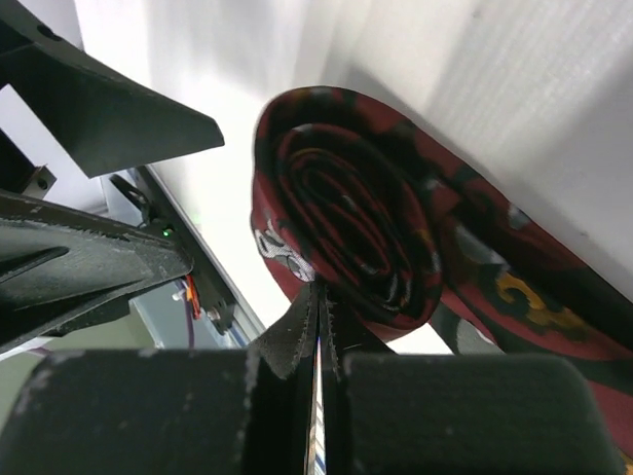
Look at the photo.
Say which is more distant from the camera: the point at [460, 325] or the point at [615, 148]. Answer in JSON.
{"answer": "point at [460, 325]"}
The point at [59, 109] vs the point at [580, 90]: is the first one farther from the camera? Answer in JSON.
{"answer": true}
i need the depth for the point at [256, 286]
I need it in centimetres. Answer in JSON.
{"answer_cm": 33.8}
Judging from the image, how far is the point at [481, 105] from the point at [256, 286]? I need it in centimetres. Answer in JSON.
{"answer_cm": 25.2}
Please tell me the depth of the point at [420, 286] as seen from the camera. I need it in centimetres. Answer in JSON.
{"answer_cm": 14.0}
